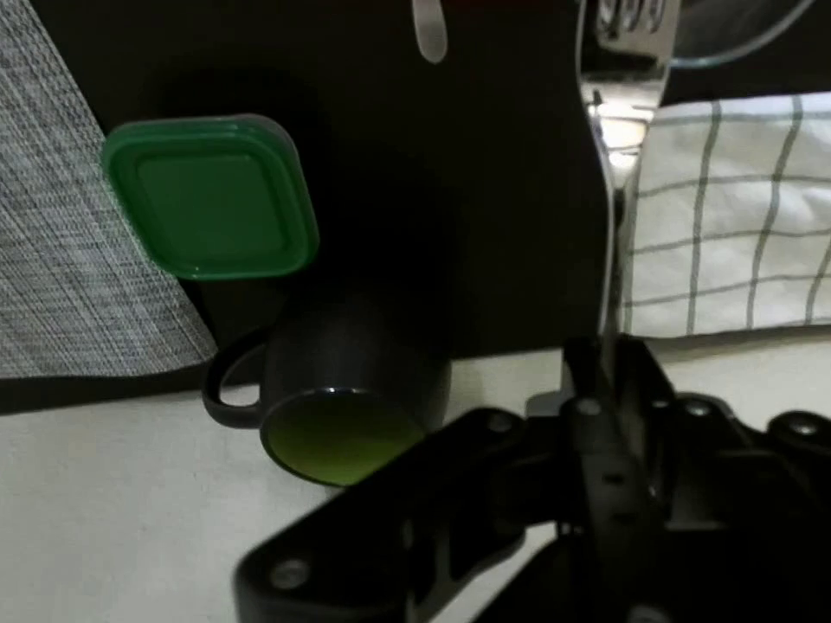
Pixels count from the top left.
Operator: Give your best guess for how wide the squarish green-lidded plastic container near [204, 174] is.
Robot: 8.9 centimetres
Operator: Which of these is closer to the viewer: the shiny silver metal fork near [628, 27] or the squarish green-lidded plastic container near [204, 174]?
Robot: The shiny silver metal fork
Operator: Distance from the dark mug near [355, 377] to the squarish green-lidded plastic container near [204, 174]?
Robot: 11.9 centimetres
